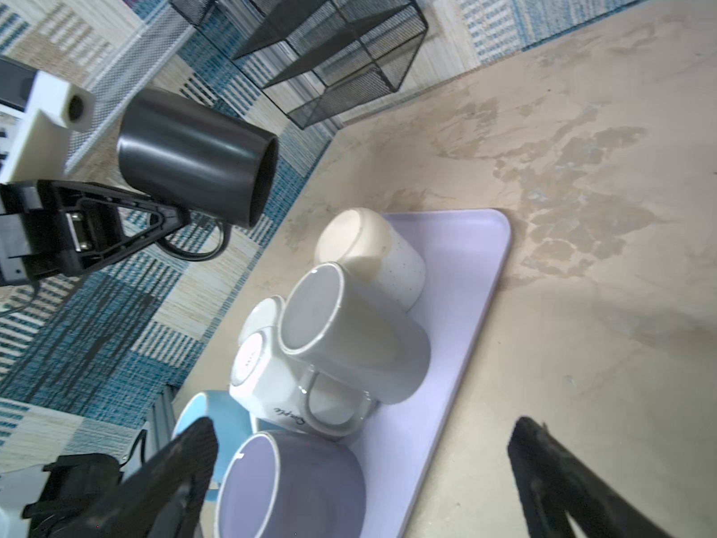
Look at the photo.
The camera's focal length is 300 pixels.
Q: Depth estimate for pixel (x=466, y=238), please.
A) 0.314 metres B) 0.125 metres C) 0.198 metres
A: A) 0.314 metres
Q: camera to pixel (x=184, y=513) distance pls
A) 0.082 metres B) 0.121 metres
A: A) 0.082 metres
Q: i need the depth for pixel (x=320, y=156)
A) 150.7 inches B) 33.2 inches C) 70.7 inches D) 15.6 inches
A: B) 33.2 inches
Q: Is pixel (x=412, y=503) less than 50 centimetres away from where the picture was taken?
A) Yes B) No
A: A) Yes
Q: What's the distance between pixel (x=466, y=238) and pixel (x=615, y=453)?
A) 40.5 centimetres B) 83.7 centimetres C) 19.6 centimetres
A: C) 19.6 centimetres
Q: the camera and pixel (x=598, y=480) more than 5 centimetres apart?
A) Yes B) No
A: A) Yes
